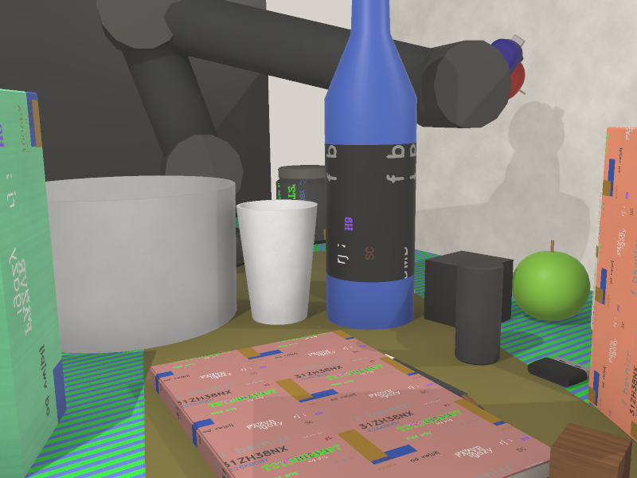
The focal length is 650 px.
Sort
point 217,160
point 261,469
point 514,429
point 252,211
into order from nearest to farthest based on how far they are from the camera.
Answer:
1. point 261,469
2. point 514,429
3. point 252,211
4. point 217,160

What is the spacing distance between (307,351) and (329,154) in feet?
0.54

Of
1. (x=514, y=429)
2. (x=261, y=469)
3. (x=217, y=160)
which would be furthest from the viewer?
(x=217, y=160)

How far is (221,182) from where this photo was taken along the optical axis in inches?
24.03

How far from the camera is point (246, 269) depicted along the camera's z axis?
54.9cm

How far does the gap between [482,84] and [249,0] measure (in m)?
0.57

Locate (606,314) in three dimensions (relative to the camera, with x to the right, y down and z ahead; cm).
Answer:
(16.4, 4.3, 36.9)

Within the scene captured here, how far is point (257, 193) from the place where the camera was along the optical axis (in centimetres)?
113.8

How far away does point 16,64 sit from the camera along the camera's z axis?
0.89 meters

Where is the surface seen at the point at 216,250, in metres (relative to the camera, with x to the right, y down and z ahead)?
(-0.083, 0.009, 0.524)

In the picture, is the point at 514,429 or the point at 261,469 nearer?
the point at 261,469

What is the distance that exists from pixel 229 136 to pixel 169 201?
2.062 ft

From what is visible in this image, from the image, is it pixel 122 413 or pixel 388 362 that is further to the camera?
pixel 388 362

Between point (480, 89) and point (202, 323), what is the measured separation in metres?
0.36

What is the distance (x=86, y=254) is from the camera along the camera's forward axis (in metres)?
0.47

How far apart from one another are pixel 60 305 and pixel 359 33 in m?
0.31

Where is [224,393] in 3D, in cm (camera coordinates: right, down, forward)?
(-5.6, 9.2, 38.5)

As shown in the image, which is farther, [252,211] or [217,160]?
[217,160]

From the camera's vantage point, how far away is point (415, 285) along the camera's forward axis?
0.67m

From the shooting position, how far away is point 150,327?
49.1 cm

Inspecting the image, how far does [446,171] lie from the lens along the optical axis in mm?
1152

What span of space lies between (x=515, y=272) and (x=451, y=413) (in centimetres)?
22.6

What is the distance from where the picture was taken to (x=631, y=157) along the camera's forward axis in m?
0.34
